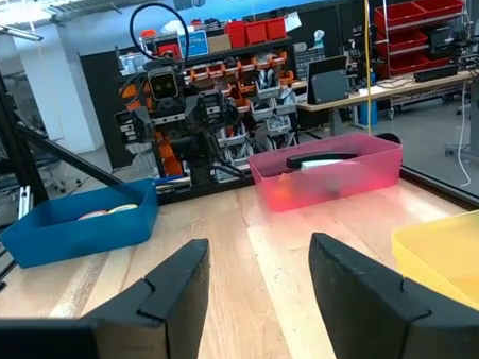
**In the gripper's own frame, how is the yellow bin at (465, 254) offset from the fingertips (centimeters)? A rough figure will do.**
right 24, then down 13, then forward 21

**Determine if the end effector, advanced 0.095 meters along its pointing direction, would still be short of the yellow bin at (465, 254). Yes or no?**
Yes

